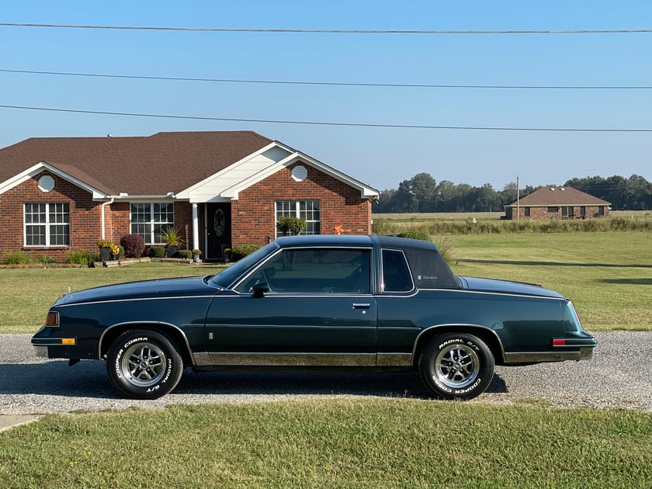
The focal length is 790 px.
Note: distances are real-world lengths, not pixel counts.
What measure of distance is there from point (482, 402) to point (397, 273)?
150 cm

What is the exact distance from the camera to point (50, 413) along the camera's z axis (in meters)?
6.96

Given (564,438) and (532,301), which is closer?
(564,438)

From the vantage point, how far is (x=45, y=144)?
116 ft

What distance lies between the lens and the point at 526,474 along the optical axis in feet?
17.2

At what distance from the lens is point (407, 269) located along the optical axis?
793 centimetres

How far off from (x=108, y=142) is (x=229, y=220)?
829cm

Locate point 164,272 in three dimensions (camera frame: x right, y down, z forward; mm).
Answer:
(-5237, 921, 25531)

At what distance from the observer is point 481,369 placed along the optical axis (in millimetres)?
7648

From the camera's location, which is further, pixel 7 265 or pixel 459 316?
pixel 7 265

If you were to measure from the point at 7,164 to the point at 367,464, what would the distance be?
31367mm

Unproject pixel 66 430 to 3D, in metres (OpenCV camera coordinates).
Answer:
(-2.06, 1.48, 6.23)

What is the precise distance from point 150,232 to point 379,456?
26.8 m

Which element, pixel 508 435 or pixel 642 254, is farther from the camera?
pixel 642 254

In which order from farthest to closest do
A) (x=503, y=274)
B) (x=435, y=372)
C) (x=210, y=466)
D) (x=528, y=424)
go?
(x=503, y=274) > (x=435, y=372) > (x=528, y=424) > (x=210, y=466)

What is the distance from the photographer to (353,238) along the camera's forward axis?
833 centimetres

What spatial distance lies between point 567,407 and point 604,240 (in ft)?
169

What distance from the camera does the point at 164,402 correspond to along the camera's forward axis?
7508mm

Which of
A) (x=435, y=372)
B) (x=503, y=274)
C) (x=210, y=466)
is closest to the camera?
(x=210, y=466)

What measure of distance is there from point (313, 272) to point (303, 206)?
21.9 metres

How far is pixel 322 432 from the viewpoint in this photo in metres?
6.16

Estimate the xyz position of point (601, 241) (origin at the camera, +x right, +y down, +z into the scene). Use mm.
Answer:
(19009, -187, 54094)

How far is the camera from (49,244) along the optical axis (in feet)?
97.9
